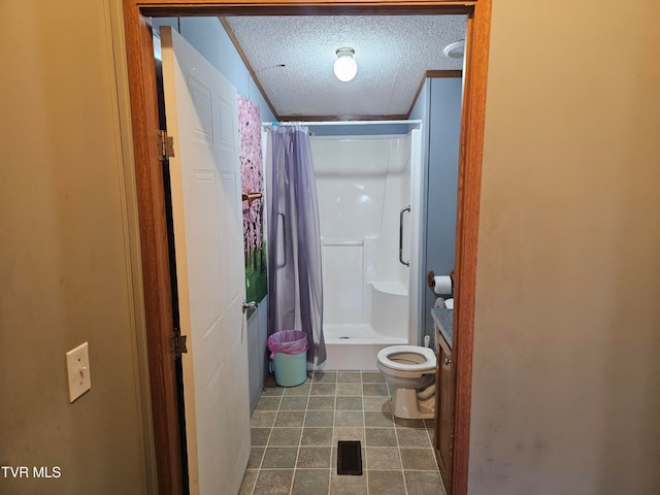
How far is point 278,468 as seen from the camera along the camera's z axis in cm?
216

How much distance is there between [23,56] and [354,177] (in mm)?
3494

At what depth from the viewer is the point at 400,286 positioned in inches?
157

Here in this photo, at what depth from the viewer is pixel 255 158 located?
9.20 ft

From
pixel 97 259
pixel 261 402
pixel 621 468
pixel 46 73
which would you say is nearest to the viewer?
pixel 46 73

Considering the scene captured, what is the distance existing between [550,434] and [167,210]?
145 centimetres

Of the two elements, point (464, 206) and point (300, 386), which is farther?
point (300, 386)

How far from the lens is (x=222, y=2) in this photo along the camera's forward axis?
1072 millimetres

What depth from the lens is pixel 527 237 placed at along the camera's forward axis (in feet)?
3.71

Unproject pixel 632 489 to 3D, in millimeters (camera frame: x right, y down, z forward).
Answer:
(951, 760, 1198)

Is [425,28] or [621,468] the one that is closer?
[621,468]

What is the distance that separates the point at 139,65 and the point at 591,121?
131 cm

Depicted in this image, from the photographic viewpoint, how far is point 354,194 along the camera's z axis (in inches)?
163

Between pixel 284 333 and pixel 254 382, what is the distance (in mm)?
546

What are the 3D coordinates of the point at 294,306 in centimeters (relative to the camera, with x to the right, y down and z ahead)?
(-30, 50, 323)

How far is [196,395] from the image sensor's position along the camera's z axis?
138 cm

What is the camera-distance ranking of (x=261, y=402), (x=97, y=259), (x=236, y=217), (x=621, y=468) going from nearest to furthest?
(x=97, y=259), (x=621, y=468), (x=236, y=217), (x=261, y=402)

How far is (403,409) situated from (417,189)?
1.69m

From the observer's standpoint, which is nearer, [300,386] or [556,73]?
[556,73]

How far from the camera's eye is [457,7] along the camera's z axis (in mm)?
1078

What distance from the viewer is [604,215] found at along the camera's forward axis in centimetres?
111

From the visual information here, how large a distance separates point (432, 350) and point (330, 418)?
0.90 m

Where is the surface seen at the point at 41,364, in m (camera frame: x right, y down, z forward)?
(-0.60, 0.24, 0.79)
